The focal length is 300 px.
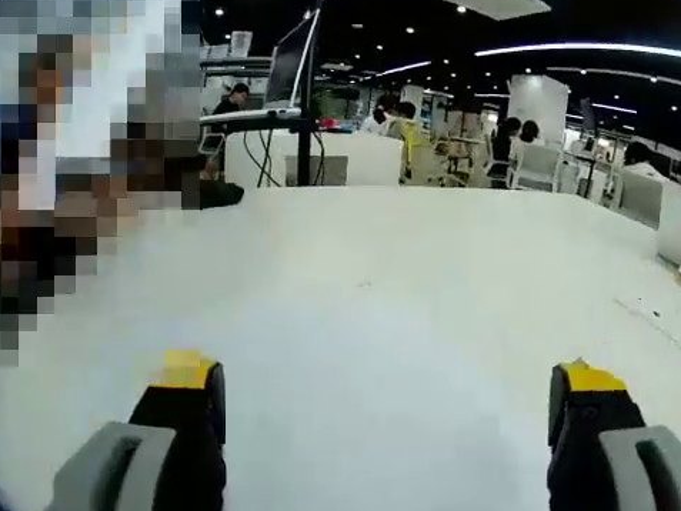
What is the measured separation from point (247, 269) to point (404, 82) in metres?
5.877

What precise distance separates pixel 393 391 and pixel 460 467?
0.058 metres

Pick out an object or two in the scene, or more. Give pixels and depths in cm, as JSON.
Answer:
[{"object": "plain white table", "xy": [400, 316], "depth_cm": 21.7}]

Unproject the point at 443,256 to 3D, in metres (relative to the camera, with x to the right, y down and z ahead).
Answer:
(0.110, 0.002, 0.311)

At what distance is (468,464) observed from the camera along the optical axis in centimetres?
10.7

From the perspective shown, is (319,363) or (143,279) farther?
(143,279)

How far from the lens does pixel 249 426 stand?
12.9 cm

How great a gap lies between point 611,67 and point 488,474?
6033mm

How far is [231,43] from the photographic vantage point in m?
3.564

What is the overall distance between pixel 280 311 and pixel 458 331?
0.427 ft

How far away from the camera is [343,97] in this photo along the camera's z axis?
4.936 metres

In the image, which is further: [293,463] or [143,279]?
[143,279]

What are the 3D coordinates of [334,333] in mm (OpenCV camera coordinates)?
(-5, 52, 198)

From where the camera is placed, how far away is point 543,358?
0.164 metres

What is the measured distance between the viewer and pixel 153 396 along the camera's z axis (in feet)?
0.246

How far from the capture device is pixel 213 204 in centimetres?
42.8

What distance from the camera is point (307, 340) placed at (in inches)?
7.53

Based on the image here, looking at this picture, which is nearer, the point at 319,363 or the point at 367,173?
the point at 319,363
